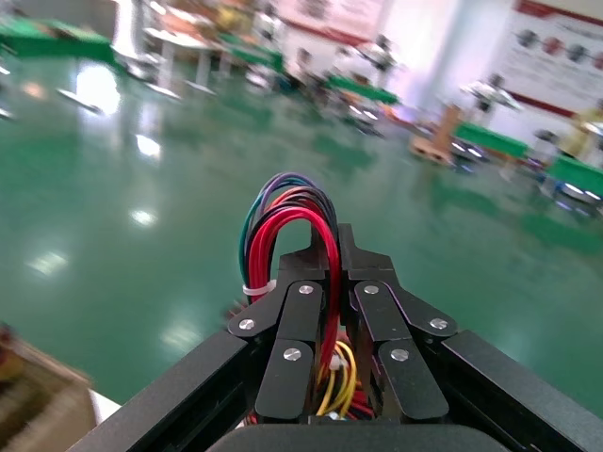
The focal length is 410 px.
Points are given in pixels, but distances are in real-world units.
What is the distance between the spot at pixel (321, 30) and the spot at pixel (129, 264), measured point to point?
=> 4.20 metres
What is the distance between the spot at pixel (408, 268) and the spot at pixel (266, 431), measured point to point?
=> 2.49 metres
What is the distance between the spot at pixel (208, 323) and the spot at pixel (582, 383), measured point to point?
=> 1.78 metres
Would you say the spot at pixel (129, 264) sits under 3 metres away from the camera? (Y/N)
=> Y
Given the spot at pixel (321, 30) and the spot at pixel (208, 323), return the one closer to the camera.
=> The spot at pixel (208, 323)
